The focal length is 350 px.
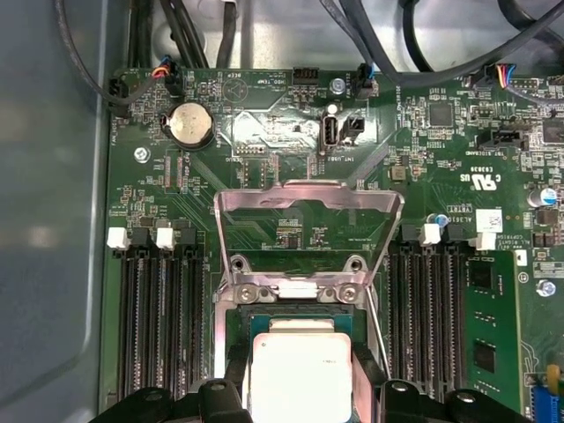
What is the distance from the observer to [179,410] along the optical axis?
0.100m

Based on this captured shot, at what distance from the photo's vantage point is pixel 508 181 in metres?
0.172

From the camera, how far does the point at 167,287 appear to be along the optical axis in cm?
16.0

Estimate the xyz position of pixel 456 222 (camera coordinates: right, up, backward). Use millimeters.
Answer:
(86, -4, -169)

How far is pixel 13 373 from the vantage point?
4.31 inches

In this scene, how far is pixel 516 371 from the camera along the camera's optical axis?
0.133 metres

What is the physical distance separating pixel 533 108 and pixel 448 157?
0.052 meters

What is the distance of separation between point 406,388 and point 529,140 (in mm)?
143

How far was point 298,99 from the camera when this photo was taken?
0.564 ft

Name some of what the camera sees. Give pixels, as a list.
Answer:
- cpu cover (308, 189)

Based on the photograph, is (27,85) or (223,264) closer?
(27,85)

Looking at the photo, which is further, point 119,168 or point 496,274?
point 119,168

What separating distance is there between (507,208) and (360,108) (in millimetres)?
87

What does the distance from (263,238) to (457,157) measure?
0.341 ft

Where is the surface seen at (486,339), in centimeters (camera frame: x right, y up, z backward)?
(8.7, -5.3, -14.7)

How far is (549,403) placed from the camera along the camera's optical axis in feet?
0.508

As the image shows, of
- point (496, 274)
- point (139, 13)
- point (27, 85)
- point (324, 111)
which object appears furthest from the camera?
point (139, 13)

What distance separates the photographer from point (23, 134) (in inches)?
4.45
